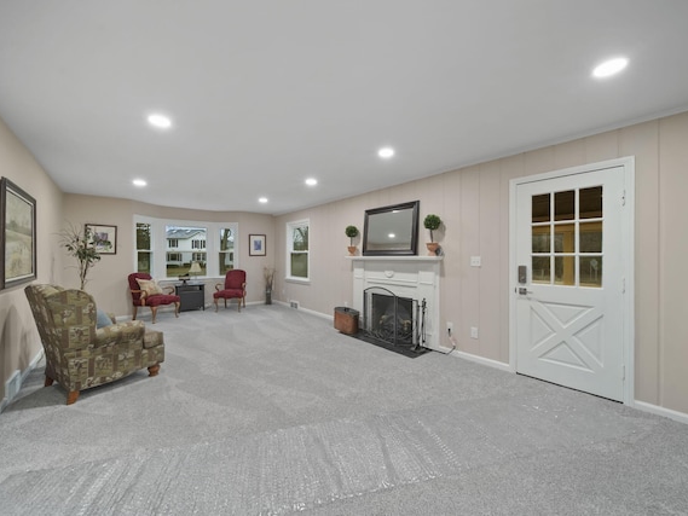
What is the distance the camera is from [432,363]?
3514 millimetres

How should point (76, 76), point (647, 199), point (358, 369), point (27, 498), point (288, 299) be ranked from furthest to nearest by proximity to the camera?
1. point (288, 299)
2. point (358, 369)
3. point (647, 199)
4. point (76, 76)
5. point (27, 498)

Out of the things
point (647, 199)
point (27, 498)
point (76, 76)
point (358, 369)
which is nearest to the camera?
point (27, 498)

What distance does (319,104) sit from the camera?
2211mm

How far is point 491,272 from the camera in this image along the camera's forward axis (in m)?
3.41

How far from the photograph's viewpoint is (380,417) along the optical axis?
2318mm

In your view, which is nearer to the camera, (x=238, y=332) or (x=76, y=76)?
(x=76, y=76)

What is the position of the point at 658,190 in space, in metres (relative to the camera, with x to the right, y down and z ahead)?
(2.46, -0.53, 2.37)

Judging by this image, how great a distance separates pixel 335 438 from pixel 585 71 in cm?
279

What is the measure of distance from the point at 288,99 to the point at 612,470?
10.1ft

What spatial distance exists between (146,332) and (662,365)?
4541mm

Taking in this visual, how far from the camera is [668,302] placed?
7.65 ft

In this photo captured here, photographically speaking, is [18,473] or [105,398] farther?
[105,398]

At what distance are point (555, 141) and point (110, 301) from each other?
720 cm

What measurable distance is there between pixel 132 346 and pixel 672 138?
16.0ft

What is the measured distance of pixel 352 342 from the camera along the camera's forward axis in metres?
4.35

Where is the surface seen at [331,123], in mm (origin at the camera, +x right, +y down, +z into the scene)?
(-103, -1121, 2536)

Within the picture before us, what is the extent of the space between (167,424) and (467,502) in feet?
6.62

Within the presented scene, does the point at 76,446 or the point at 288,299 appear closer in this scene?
the point at 76,446

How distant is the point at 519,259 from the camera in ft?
10.4

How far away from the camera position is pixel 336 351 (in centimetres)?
396

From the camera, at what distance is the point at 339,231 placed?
18.8 feet

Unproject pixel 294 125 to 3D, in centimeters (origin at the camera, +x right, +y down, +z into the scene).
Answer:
(-42, -112, 256)
